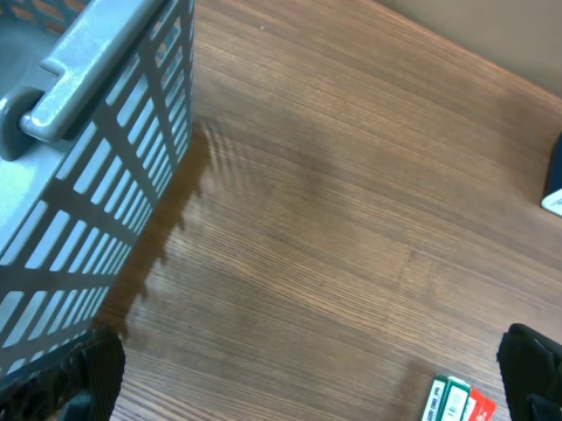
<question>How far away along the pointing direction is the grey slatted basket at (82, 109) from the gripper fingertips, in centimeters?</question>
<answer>4 cm</answer>
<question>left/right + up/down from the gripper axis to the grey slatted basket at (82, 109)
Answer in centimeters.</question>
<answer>Left by 7 cm, up by 5 cm</answer>
